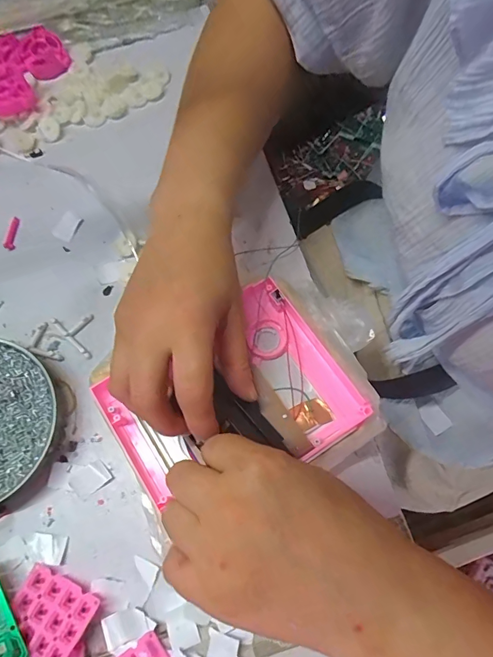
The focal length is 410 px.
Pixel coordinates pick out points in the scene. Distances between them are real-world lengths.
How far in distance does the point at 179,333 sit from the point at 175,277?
0.119 ft

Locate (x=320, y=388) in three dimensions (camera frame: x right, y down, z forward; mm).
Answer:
(56, 46, 300)

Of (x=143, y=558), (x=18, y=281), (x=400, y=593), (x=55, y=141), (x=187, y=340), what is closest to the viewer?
(x=400, y=593)

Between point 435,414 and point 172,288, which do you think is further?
point 435,414

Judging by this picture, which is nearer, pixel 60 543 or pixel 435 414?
pixel 60 543

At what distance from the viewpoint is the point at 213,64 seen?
30.8 cm

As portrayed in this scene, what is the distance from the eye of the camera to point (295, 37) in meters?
0.323

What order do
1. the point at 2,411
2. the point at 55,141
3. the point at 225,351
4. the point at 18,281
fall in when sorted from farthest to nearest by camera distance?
the point at 55,141 → the point at 18,281 → the point at 2,411 → the point at 225,351

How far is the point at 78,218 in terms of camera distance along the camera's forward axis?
404mm

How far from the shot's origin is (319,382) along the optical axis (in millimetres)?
301

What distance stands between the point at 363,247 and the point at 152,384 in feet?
0.916

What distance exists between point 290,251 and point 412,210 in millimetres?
125

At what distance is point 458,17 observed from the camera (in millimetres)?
208

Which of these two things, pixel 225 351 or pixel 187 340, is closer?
pixel 187 340

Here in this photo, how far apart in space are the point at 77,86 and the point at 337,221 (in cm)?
31.2

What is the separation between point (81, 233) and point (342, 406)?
291mm

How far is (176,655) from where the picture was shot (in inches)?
9.85

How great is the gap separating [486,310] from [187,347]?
17.4 cm

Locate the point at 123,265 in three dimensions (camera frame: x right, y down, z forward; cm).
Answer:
(-11.3, -5.6, 38.3)

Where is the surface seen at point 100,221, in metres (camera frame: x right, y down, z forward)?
(-0.139, -0.100, 0.403)

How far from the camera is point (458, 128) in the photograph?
238mm

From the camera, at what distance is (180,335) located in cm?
22.3

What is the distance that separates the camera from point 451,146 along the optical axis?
245 mm
